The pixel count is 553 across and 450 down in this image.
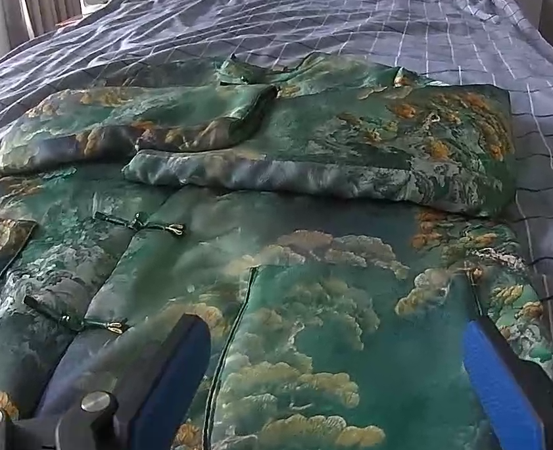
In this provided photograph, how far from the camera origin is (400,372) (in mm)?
179

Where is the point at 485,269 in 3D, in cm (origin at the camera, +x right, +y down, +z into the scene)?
(12.9, 2.9, 22.6)

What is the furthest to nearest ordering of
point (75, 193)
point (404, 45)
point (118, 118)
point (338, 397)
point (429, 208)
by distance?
1. point (404, 45)
2. point (118, 118)
3. point (75, 193)
4. point (429, 208)
5. point (338, 397)

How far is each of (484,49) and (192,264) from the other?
2.372 feet

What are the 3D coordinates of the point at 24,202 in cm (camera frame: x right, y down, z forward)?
(-24.3, -1.8, 33.1)

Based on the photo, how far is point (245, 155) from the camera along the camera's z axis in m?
0.327

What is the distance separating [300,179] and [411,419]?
0.639 feet

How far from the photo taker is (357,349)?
192 mm

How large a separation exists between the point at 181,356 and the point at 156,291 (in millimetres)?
143

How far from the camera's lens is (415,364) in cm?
18.1

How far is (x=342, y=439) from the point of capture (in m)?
0.156

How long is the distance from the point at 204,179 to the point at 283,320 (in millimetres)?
158

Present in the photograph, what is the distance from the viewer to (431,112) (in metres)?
0.353

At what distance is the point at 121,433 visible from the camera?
6.9cm

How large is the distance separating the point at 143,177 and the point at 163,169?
2.0cm

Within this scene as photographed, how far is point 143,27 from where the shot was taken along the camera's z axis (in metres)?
0.935

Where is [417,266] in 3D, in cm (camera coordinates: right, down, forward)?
(8.5, 2.6, 23.4)

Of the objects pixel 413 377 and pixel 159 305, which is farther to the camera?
pixel 159 305

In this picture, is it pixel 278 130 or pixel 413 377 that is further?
pixel 278 130

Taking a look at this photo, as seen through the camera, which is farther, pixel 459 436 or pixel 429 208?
pixel 429 208

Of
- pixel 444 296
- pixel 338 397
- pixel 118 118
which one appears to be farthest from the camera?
pixel 118 118

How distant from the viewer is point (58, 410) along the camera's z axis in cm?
17.2

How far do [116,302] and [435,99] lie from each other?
0.340 m
